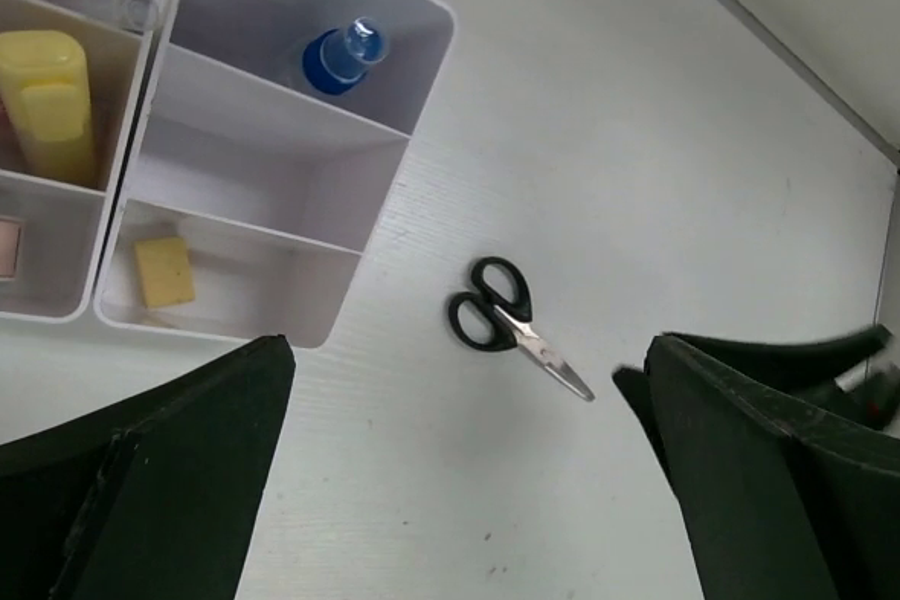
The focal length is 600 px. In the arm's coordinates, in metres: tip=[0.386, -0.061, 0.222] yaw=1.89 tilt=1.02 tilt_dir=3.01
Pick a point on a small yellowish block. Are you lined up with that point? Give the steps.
Small yellowish block: at (160, 258)
Where the gripper would land if it went straight down: (254, 309)
Error right in the image ≈ -0.046 m
Error up in the image ≈ 0.027 m
Image right, in the arm's axes = (cos(yaw), sin(yaw)) = (cos(1.89), sin(1.89)) = (-0.314, 0.949)
Image up, in the arm's axes = (-sin(yaw), cos(yaw)) = (-0.949, -0.314)
Move = error right * image right + error up * image up = -0.046 * (-0.314, 0.949) + 0.027 * (-0.949, -0.314) = (-0.011, -0.052) m
Goal = tip + move = (0.386, -0.061) + (-0.011, -0.052) = (0.375, -0.113) m
Distance to move = sqrt((-0.011)^2 + (-0.052)^2) = 0.053 m
Lined up (within 0.02 m)? 0.053 >= 0.02, so no
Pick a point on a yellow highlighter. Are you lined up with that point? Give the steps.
Yellow highlighter: at (46, 95)
Where the gripper would land if it went straight down: (254, 309)
Error right in the image ≈ -0.087 m
Error up in the image ≈ 0.073 m
Image right, in the arm's axes = (cos(yaw), sin(yaw)) = (cos(1.89), sin(1.89)) = (-0.314, 0.949)
Image up, in the arm's axes = (-sin(yaw), cos(yaw)) = (-0.949, -0.314)
Move = error right * image right + error up * image up = -0.087 * (-0.314, 0.949) + 0.073 * (-0.949, -0.314) = (-0.042, -0.105) m
Goal = tip + move = (0.386, -0.061) + (-0.042, -0.105) = (0.344, -0.166) m
Distance to move = sqrt((-0.042)^2 + (-0.105)^2) = 0.113 m
Lined up (within 0.02 m)? 0.113 >= 0.02, so no
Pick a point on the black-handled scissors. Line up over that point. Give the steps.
Black-handled scissors: at (510, 316)
Where the gripper would land if it went straight down: (254, 309)
Error right in the image ≈ 0.172 m
Error up in the image ≈ -0.012 m
Image right, in the arm's axes = (cos(yaw), sin(yaw)) = (cos(1.89), sin(1.89)) = (-0.314, 0.949)
Image up, in the arm's axes = (-sin(yaw), cos(yaw)) = (-0.949, -0.314)
Move = error right * image right + error up * image up = 0.172 * (-0.314, 0.949) + (-0.012) * (-0.949, -0.314) = (-0.043, 0.167) m
Goal = tip + move = (0.386, -0.061) + (-0.043, 0.167) = (0.343, 0.106) m
Distance to move = sqrt((-0.043)^2 + 0.167^2) = 0.172 m
Lined up to begin with (within 0.02 m)? 0.172 >= 0.02, so no
